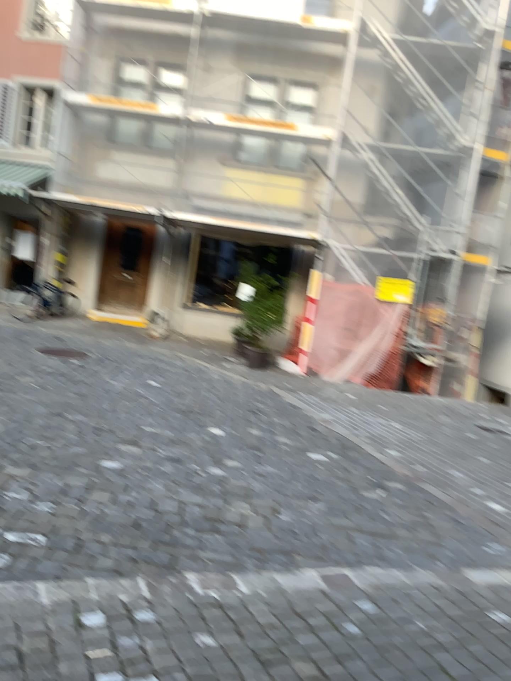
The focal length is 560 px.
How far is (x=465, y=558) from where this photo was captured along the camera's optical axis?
3.56 meters

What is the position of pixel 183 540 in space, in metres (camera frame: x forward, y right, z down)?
(3.16, -0.40, 1.16)

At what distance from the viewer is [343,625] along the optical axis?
2.59 meters

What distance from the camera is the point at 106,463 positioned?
4.12 m

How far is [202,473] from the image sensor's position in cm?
429

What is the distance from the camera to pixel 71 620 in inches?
89.6

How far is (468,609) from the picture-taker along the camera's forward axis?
2914 millimetres

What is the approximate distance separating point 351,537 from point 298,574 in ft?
2.41

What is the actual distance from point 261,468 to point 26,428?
1928mm

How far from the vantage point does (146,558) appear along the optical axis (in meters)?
2.88

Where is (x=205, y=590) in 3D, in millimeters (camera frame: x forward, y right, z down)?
(2670, -235, 1219)

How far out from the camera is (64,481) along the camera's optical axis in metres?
3.66

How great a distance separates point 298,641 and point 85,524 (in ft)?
4.47

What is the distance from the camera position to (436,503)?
455cm

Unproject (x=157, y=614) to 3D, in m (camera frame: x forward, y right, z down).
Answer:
(2.41, -0.42, 1.20)
